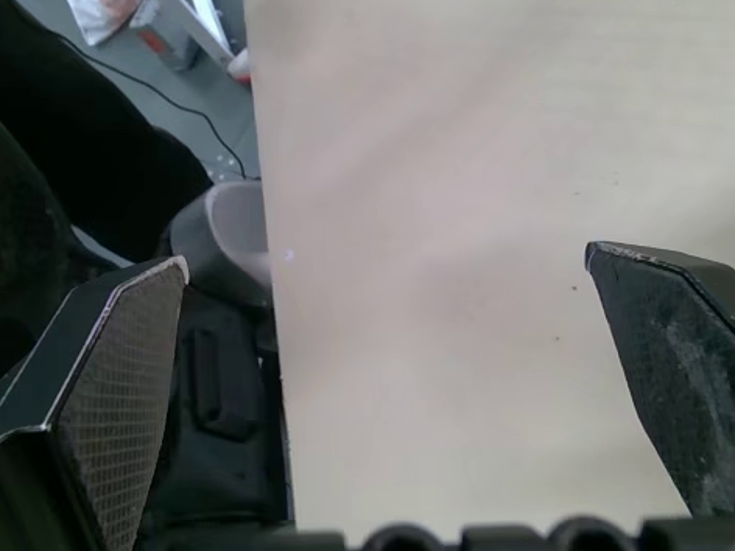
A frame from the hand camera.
Which is the closer of the two, the surface at column 179, row 413 or the surface at column 729, row 316? Tell me briefly. The surface at column 729, row 316, I think.
Which is the closer of the two, the surface at column 731, row 492 or the surface at column 320, row 167? Tell me briefly. The surface at column 731, row 492, I think.
Which is the closer of the two, the surface at column 108, row 340 or the surface at column 458, row 413? Tell me briefly. The surface at column 108, row 340, I think.
how far away is the surface at column 108, row 340 from the surface at column 731, row 492
Tell me briefly. Just about 2.9 inches.
The surface at column 320, row 167 to the surface at column 701, row 271, how far? Tell me briefly. I'd say 6.9 inches.
